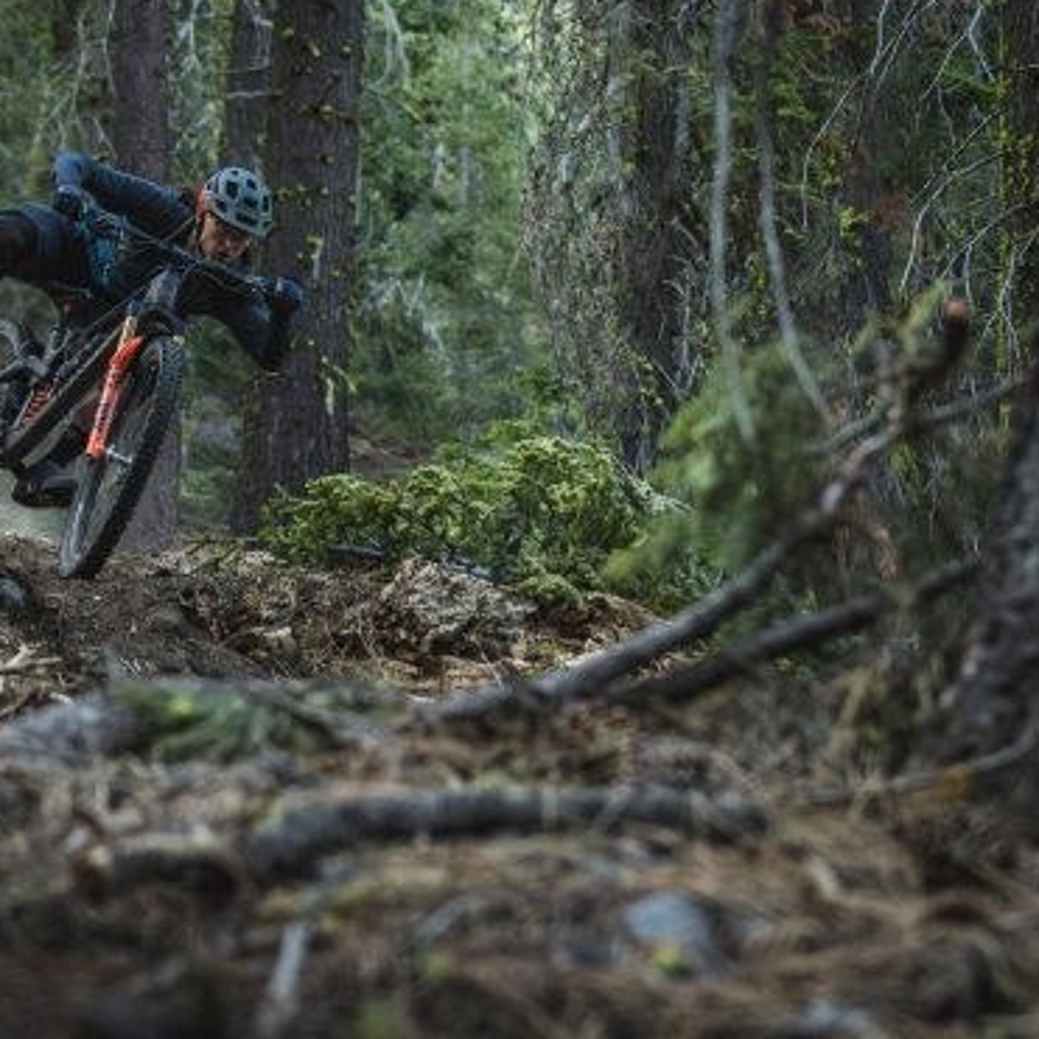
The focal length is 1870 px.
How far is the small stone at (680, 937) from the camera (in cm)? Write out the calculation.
Edges: (627, 905), (724, 961)
True span ≈ 15.1 cm
Span in the image = sqrt((724 - 627)^2 + (961 - 905)^2) = 112 px
Depth = focal length * true span / span in the image = 1870 * 15.1 / 112 = 252.1 cm
